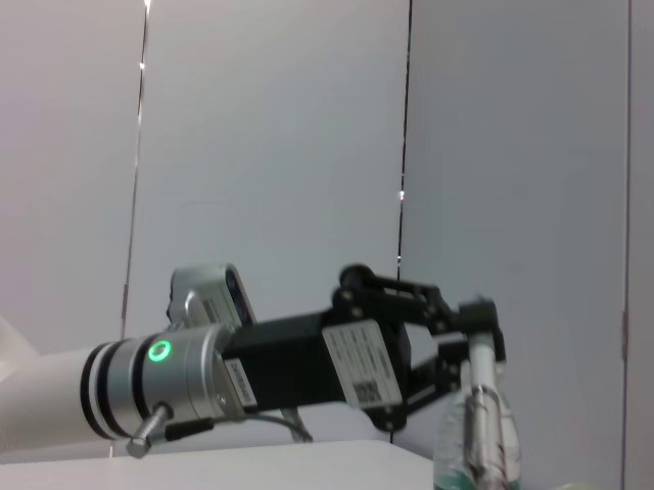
I need to know which of the point at [600, 64] and the point at [345, 203] is farther from the camera.
the point at [345, 203]
2000 mm — is the point at [103, 323] closer than that to the camera?
yes
Determine whether the point at [528, 59] is positioned at a distance of less than 500 mm from the camera.
no
Give the depth of the point at [423, 187] relative to the camera. [millimetres] A rough figure will do.
898 mm
What's the distance from my viewpoint to the point at [354, 179]? [millimetres] A rough figure will do.
910 mm
